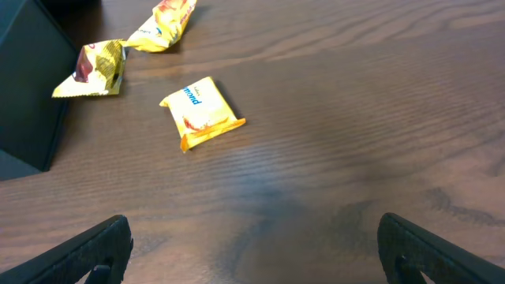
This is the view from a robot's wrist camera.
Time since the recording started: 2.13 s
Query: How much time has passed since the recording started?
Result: 2.13 seconds
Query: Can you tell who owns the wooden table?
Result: No, the photo doesn't show who the table belongs to.
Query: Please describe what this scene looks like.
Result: Small, shiny yellow packets lie on a brown wooden surface. A dark object stands at the left edge, and the dark tips of a gripper show in the bottom corners.
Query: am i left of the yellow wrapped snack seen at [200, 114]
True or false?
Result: false
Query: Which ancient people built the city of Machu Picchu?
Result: Machu Picchu was built by the Inca.
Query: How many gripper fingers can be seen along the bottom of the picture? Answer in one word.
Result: Two
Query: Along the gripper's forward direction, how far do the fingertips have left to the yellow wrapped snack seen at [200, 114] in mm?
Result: 146
